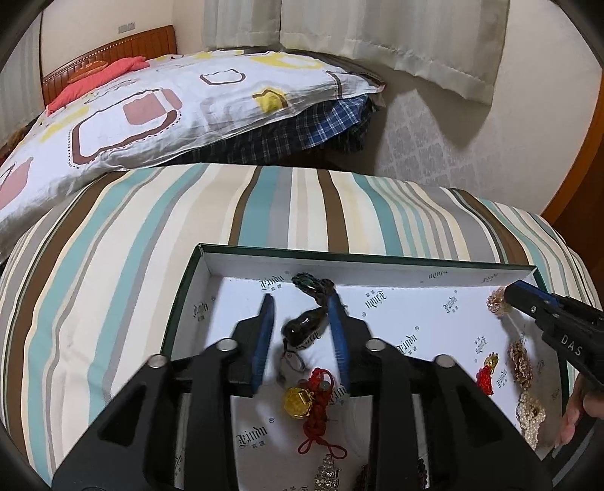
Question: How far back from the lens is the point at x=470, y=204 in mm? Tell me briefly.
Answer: Estimated at 282 mm.

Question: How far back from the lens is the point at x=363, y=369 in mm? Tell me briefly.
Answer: Estimated at 67 mm.

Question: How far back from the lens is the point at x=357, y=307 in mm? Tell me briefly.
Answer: Estimated at 160 mm.

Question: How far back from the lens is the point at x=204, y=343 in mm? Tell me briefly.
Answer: Estimated at 132 mm.

